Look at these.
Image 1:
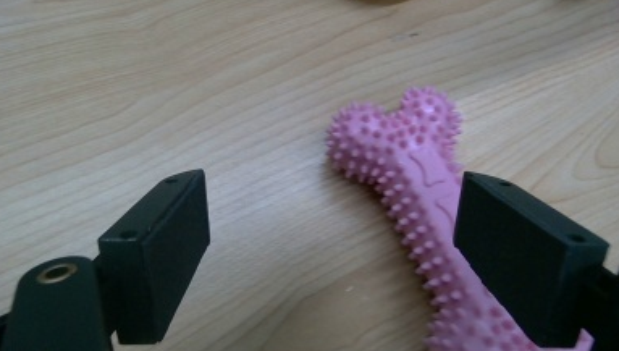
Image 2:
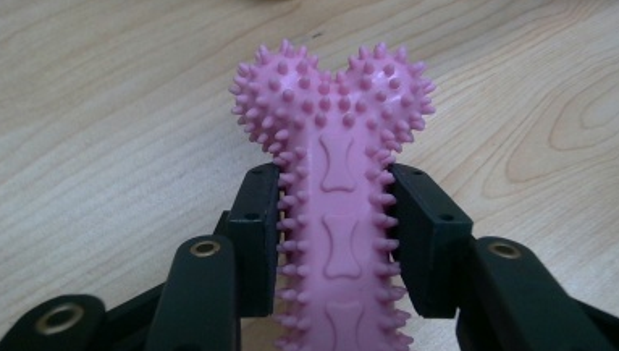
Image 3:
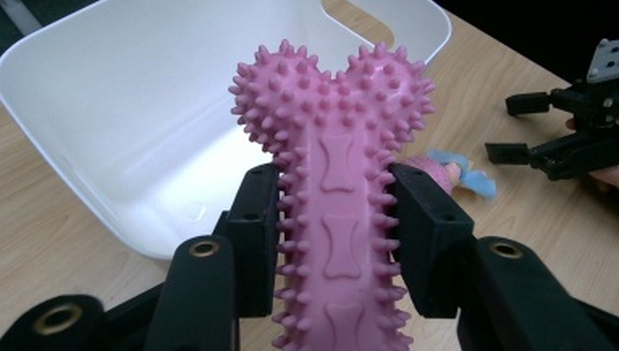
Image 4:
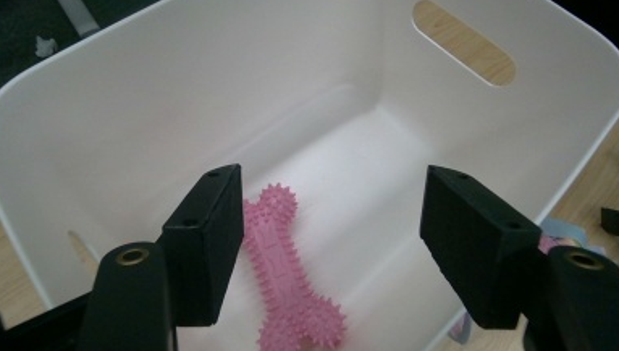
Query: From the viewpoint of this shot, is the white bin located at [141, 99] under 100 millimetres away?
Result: No.
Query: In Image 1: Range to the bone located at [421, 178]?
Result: 130 millimetres.
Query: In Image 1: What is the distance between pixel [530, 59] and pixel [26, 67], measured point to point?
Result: 270 millimetres.
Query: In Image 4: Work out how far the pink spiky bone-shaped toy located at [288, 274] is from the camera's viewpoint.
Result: 232 millimetres.
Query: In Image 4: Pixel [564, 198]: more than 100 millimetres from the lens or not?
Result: Yes.
